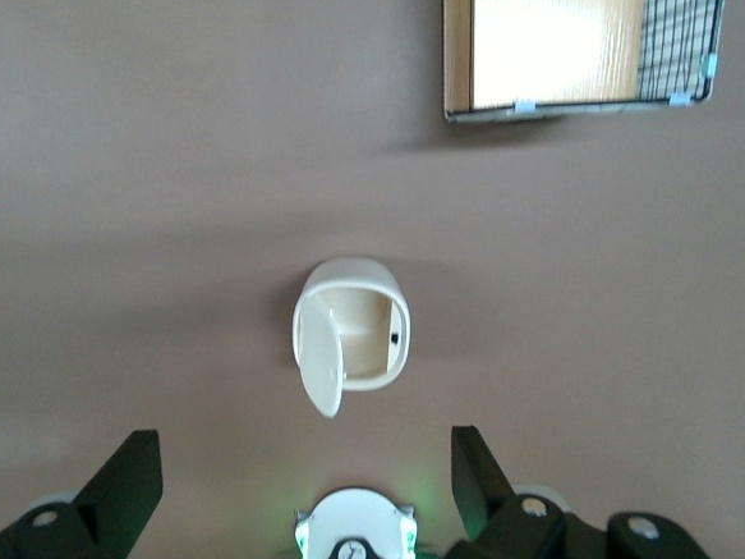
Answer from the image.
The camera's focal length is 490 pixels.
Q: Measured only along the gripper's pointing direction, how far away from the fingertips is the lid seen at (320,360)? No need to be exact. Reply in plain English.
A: The fingertips would draw even with the lid seen at (320,360) after a forward move of 16 inches.
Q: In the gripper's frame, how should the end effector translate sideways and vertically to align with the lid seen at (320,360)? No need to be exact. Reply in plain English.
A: In the gripper's frame, pointing the fingers straight at the lid seen at (320,360) calls for a shift of 1 inch to the left and 5 inches down.
